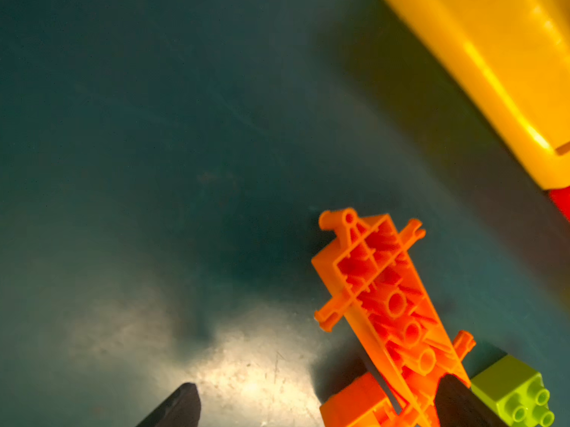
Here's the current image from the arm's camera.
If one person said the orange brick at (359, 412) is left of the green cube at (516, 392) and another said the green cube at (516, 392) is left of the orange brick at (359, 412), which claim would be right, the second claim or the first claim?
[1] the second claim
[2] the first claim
2
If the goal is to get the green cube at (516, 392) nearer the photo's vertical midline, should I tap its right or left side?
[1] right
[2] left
1
